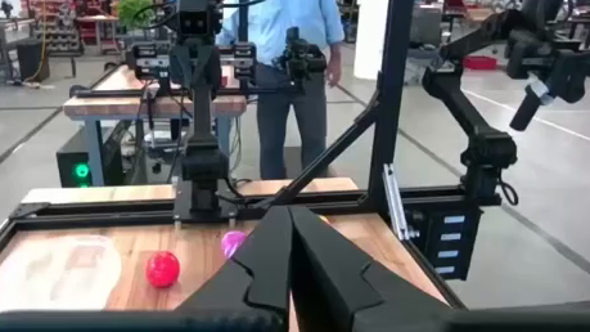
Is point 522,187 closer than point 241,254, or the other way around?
point 241,254

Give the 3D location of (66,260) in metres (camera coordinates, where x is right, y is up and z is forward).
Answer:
(-0.393, -0.163, 0.683)

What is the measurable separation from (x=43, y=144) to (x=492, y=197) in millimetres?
3558

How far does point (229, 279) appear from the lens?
67 mm

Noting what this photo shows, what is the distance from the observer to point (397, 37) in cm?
76.6

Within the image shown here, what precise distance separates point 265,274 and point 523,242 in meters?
2.63

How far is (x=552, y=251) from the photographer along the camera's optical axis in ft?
7.54

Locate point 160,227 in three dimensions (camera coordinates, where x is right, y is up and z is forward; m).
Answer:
(-0.266, -0.120, 0.801)

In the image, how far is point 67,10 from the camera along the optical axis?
4.75m

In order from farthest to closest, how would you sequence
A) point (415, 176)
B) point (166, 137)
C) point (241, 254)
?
1. point (415, 176)
2. point (166, 137)
3. point (241, 254)

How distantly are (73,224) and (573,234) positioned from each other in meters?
2.61

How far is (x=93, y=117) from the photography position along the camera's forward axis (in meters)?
1.73

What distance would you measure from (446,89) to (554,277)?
1.57 m

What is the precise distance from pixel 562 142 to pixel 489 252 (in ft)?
7.37

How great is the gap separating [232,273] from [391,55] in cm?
76.5

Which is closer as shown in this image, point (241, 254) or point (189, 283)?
point (241, 254)

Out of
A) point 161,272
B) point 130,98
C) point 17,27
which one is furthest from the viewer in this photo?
point 17,27

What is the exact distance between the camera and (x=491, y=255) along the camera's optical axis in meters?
2.24

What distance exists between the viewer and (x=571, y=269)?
2163 millimetres

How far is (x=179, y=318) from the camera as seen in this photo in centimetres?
3.5

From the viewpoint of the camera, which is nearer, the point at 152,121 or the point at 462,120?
the point at 462,120

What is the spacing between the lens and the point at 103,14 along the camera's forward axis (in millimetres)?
4873

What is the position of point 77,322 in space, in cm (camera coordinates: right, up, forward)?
(-1.8, -1.3, 3.3)
